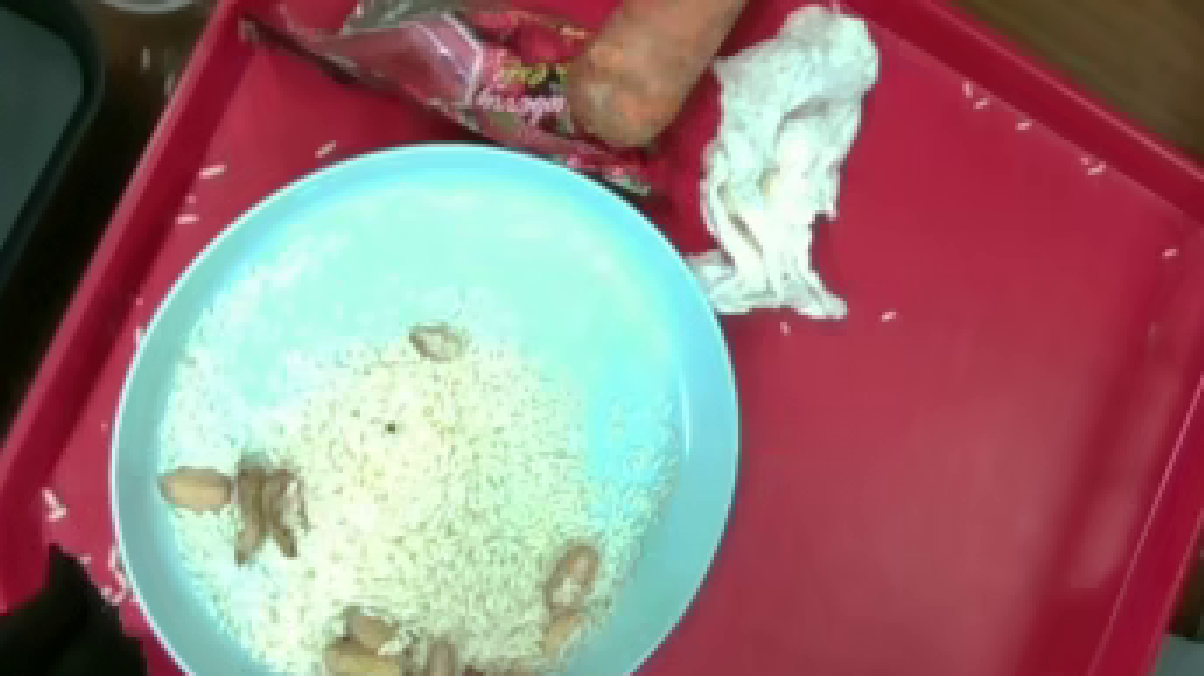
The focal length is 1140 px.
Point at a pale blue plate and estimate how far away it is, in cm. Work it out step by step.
Location: (411, 225)
Opposite edges: (140, 597), (710, 312)
Size in the image = sqrt((710 - 140)^2 + (597 - 312)^2) = 637 px
Real size: about 18.3 cm
Distance = focal length * real size / size in the image = 1140 * 18.3 / 637 = 32.8 cm
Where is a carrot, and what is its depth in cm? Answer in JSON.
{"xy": [635, 75], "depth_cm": 33.5}
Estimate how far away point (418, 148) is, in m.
0.33
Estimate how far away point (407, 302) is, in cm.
34.2
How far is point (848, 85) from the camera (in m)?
0.37
